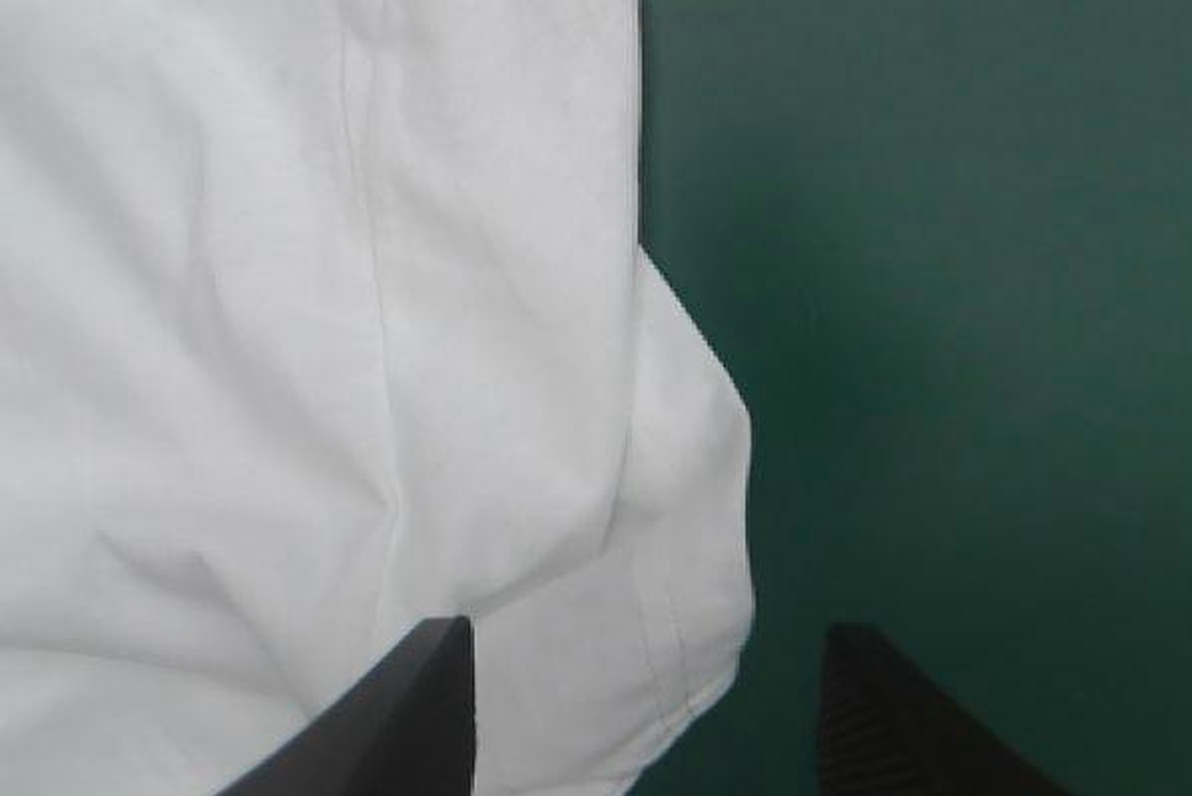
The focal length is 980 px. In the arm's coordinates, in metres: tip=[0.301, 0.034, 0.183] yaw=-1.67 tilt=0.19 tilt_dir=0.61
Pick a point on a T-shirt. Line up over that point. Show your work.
T-shirt: at (301, 300)
Going straight down, the gripper lands at: (700, 477)
Offset right in the picture ≈ -0.086 m
Offset up in the picture ≈ 0.038 m
Picture right, in the arm's axes = (cos(yaw), sin(yaw)) = (cos(-1.67), sin(-1.67)) = (-0.099, -0.995)
Picture up, in the arm's axes = (-sin(yaw), cos(yaw)) = (0.995, -0.099)
Move = offset right × picture right + offset up × picture up = -0.086 × (-0.099, -0.995) + 0.038 × (0.995, -0.099) = (0.046, 0.082) m
New position = tip + move = (0.301, 0.034) + (0.046, 0.082) = (0.347, 0.116) m
Length of the move = √(0.046² + 0.082²) = 0.094 m
Lined up to begin with (within 0.02 m)? 0.094 ≥ 0.02, so no
